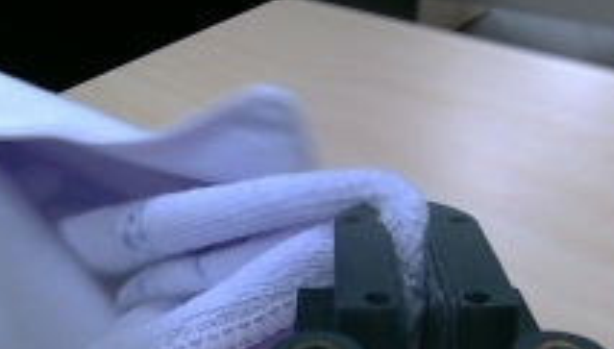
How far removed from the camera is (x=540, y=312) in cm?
28.8

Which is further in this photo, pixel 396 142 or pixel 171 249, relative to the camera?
pixel 396 142

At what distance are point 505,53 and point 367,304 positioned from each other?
49.1cm

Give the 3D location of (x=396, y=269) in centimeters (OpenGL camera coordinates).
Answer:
(1.3, -1.4, -8.8)

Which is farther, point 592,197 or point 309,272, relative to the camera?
point 592,197

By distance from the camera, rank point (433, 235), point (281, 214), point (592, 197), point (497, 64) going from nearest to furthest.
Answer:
point (433, 235) < point (281, 214) < point (592, 197) < point (497, 64)

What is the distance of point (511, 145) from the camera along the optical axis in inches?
16.08

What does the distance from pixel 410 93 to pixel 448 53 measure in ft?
0.244

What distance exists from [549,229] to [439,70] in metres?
0.217

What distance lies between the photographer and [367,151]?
1.417ft

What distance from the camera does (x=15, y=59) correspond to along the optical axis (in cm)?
90.3

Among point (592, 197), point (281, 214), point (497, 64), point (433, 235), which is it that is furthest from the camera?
point (497, 64)

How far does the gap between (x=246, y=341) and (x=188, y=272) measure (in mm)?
51

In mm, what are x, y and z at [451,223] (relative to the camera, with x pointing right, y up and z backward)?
(25, -8, -107)

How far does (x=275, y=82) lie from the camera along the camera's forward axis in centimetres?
54.6

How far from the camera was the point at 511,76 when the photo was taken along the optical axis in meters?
0.489

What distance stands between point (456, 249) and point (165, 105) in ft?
1.568

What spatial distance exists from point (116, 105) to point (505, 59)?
0.334m

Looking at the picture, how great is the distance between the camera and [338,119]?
18.66 inches

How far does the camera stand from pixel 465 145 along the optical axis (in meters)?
0.417

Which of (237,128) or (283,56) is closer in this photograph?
(237,128)

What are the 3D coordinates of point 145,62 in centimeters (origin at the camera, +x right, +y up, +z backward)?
(-15.7, 11.0, -63.4)

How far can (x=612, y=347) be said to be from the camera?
0.869ft
